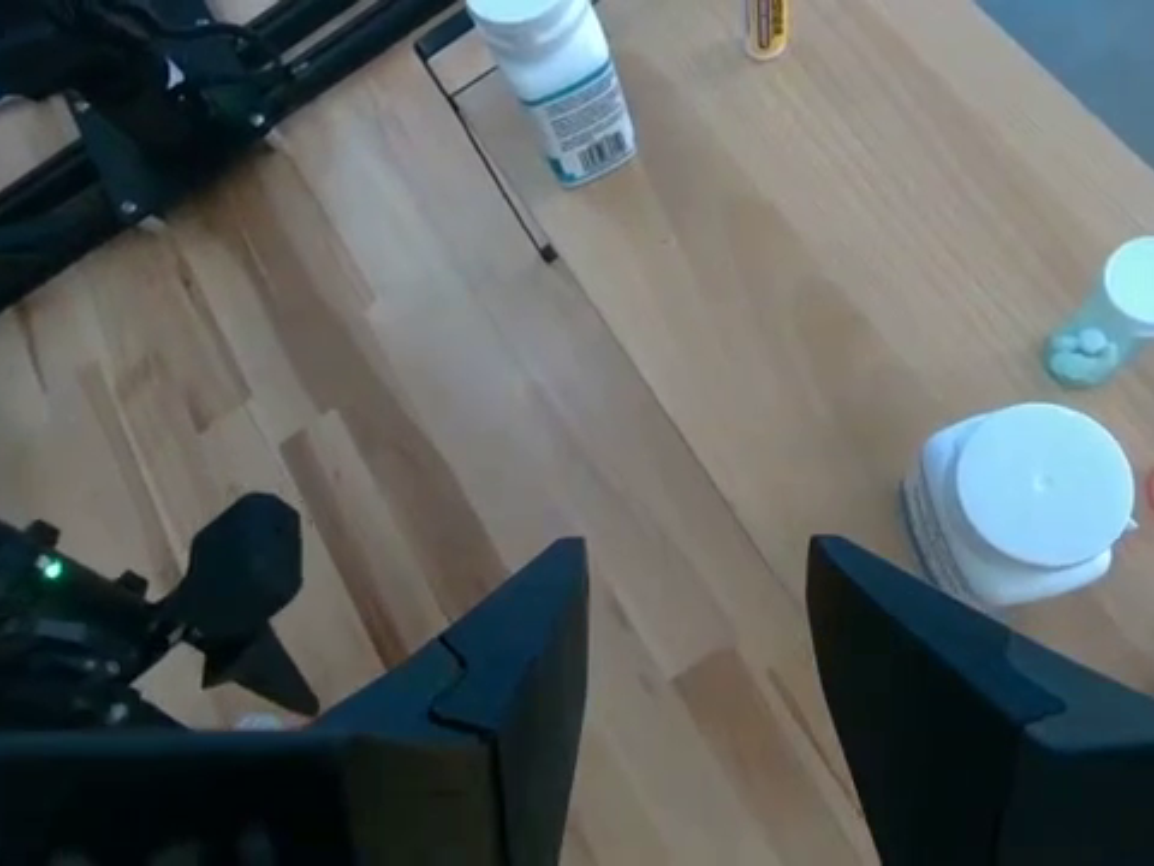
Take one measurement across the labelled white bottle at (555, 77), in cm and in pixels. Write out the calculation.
Physical size ≈ 3.5 cm
Opposite edges: (518, 97), (611, 50)
Size in the image = √((611 − 518)² + (97 − 50)²) = 104 px
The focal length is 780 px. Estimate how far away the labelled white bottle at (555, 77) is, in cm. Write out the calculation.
Distance = focal length × physical size / size in the image = 780 × 3.5 / 104 = 26.2 cm
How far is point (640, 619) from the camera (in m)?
0.413
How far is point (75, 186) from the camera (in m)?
0.548
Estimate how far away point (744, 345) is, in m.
0.288
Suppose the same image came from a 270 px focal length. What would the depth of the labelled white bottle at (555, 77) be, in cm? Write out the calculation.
Distance = focal length × physical size / size in the image = 270 × 3.5 / 104 = 9.1 cm
